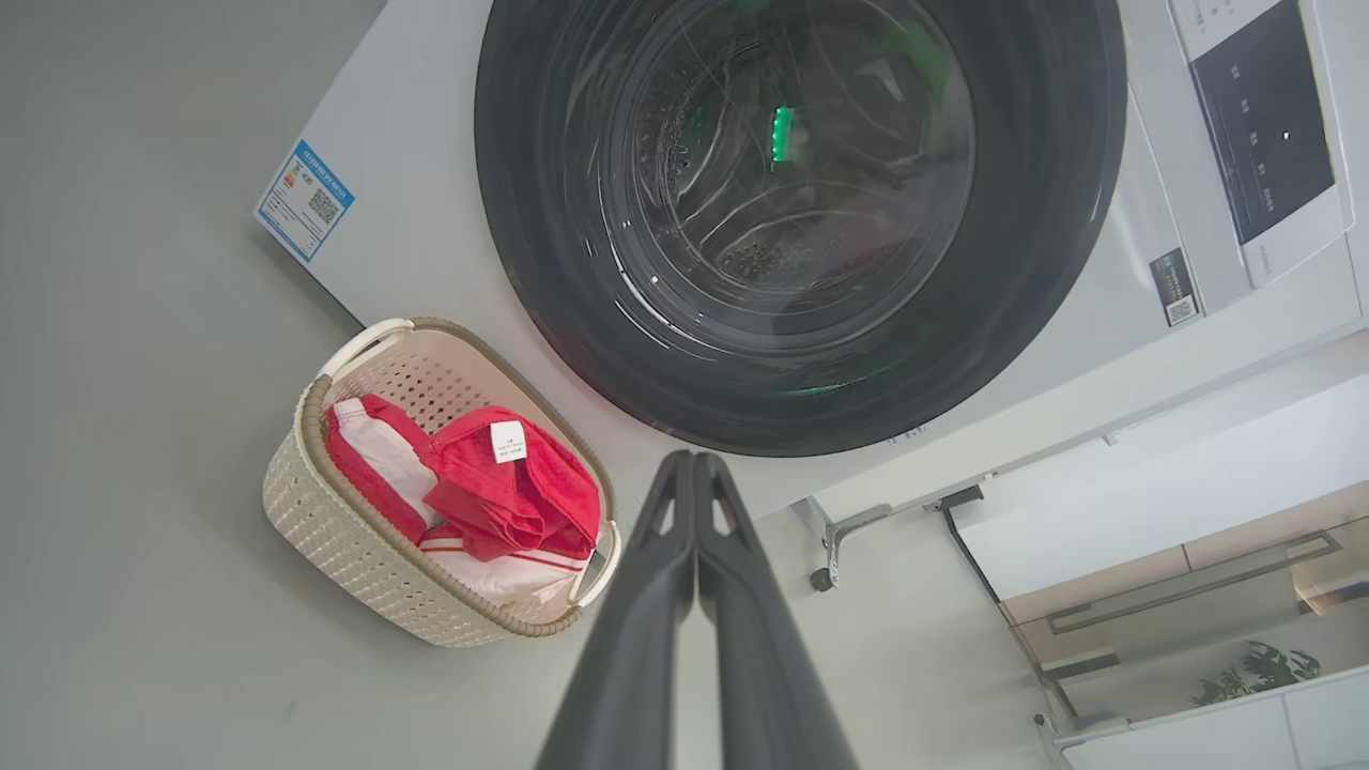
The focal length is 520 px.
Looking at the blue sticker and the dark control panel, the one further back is the blue sticker.
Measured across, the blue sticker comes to 3.0 in.
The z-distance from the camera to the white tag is 15.8 in.
